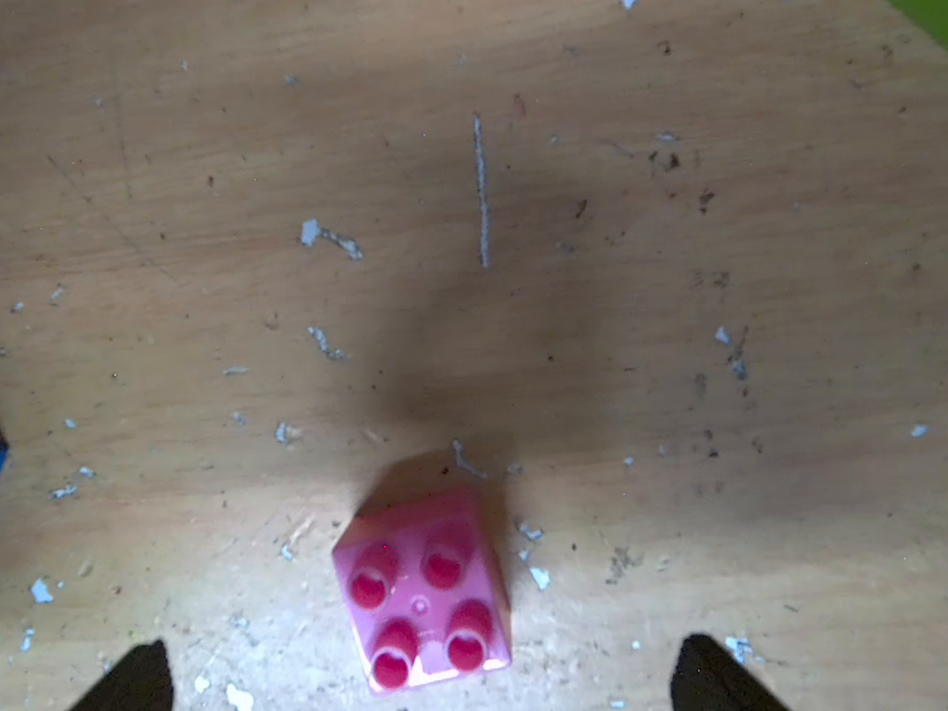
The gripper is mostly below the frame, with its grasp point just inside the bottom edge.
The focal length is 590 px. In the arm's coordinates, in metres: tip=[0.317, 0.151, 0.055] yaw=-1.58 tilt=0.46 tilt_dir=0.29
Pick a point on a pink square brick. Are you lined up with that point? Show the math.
Pink square brick: pixel (416, 557)
Going straight down, the gripper lands at: (426, 593)
Gap right in the picture ≈ -0.003 m
Gap up in the picture ≈ 0.006 m
Picture right, in the arm's axes = (cos(yaw), sin(yaw)) = (cos(-1.58), sin(-1.58)) = (-0.009, -1.000)
Picture up, in the arm's axes = (-sin(yaw), cos(yaw)) = (1.000, -0.009)
Move = gap right × picture right + gap up × picture up = -0.003 × (-0.009, -1.000) + 0.006 × (1.000, -0.009) = (0.006, 0.003) m
Target = tip + move = (0.317, 0.151) + (0.006, 0.003) = (0.323, 0.154) m
Length of the move = √(0.006² + 0.003²) = 0.007 m
Lined up (within 0.02 m)? 0.007 < 0.02, so yes
